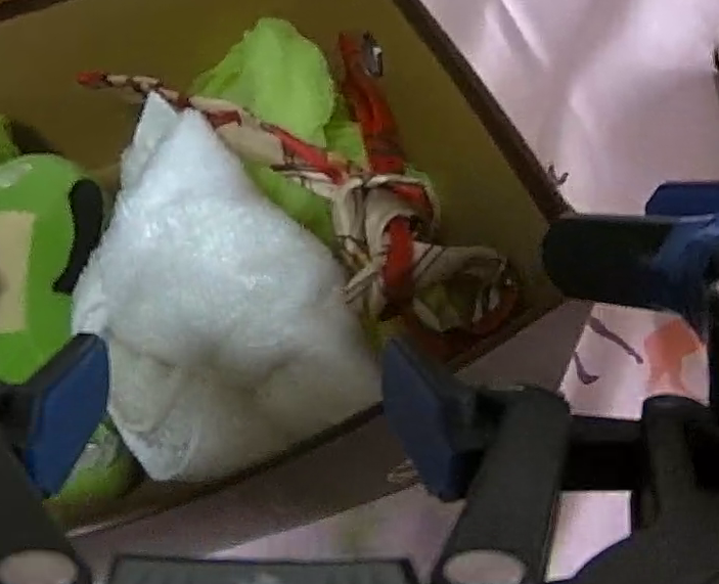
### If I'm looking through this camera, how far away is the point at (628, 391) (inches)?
About 11.6 inches.

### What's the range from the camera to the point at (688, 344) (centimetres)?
About 30.7 centimetres.

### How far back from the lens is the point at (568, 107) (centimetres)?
About 36.6 centimetres.

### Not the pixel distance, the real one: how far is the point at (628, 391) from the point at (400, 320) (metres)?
About 0.119 metres.

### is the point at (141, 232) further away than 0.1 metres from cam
Yes.

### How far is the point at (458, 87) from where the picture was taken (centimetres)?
About 24.4 centimetres.

